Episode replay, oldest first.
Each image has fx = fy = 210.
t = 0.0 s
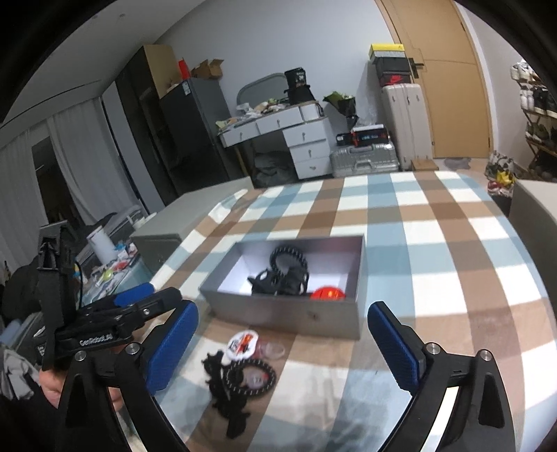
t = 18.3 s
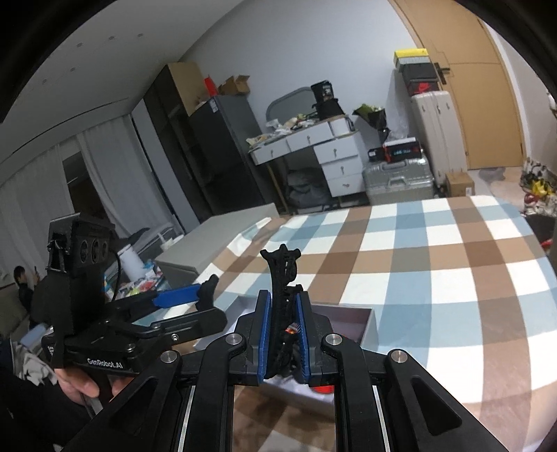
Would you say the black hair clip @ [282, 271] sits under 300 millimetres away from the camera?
Yep.
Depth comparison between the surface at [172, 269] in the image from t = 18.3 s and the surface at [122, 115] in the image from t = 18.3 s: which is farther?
The surface at [122, 115] in the image from t = 18.3 s.
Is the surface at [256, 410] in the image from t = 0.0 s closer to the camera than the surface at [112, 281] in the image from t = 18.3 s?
Yep.
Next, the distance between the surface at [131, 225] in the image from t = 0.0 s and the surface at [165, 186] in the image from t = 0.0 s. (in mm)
1253 millimetres.
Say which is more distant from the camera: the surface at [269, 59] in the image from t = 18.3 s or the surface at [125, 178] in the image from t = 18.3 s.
The surface at [125, 178] in the image from t = 18.3 s.
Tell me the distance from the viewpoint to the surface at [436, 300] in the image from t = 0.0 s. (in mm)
188 millimetres.
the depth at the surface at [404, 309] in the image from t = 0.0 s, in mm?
198 millimetres.
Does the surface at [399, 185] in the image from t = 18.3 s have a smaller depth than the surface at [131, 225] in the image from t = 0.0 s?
Yep.
